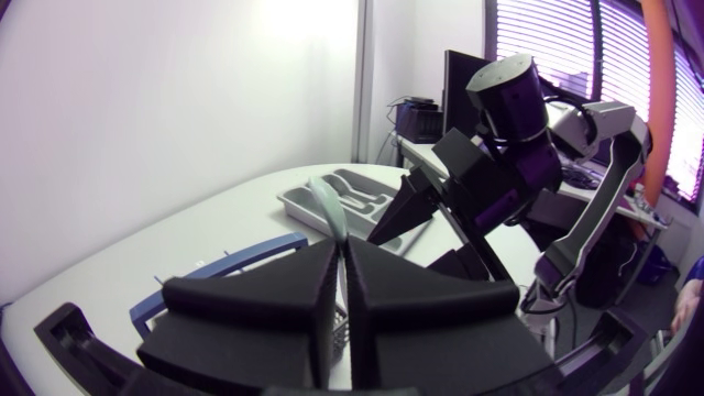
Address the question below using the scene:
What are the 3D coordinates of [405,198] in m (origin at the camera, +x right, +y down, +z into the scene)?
(0.061, 0.018, 0.233)

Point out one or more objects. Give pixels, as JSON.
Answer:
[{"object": "grey drawer organizer", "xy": [300, 202]}]

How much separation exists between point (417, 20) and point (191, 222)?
7.574 ft

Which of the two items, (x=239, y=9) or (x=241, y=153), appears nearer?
(x=239, y=9)

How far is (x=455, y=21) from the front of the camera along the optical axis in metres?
1.714

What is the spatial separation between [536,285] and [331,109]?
1.114m

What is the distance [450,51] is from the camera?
1.033 meters

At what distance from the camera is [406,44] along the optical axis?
1810mm

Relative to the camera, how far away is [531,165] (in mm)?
167

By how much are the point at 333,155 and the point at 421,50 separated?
4.751 feet

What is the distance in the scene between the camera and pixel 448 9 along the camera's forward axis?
1.698m

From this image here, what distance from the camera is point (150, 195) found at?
0.567 meters

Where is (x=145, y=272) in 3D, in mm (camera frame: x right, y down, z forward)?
(-446, 211, 408)

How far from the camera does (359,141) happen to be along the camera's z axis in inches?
41.40

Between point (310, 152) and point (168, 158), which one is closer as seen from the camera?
point (168, 158)

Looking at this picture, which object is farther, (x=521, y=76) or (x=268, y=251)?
(x=268, y=251)

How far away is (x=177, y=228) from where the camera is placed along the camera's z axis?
22.59 inches

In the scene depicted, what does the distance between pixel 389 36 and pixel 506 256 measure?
160.6cm
